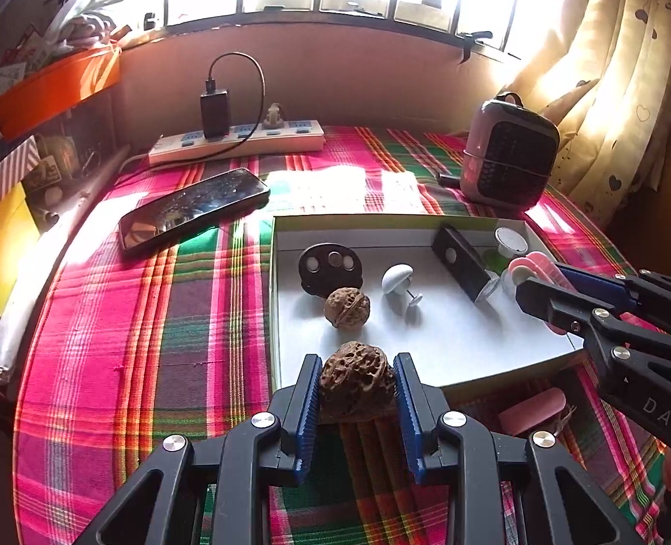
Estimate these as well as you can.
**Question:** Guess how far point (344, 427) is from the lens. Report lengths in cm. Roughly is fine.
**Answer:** Relative to the camera, point (344, 427) sits at a depth of 15 centimetres.

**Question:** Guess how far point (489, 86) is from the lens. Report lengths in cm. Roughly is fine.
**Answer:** Relative to the camera, point (489, 86) sits at a depth of 50 centimetres.

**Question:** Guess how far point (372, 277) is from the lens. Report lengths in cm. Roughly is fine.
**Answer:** Relative to the camera, point (372, 277) sits at a depth of 23 centimetres.

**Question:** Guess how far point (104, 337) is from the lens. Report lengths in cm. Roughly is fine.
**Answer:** Relative to the camera, point (104, 337) sits at a depth of 17 centimetres.

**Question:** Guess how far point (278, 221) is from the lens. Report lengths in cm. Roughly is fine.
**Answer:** Relative to the camera, point (278, 221) sits at a depth of 22 centimetres.

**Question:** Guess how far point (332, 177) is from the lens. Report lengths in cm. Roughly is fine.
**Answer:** Relative to the camera, point (332, 177) sits at a depth of 34 centimetres.

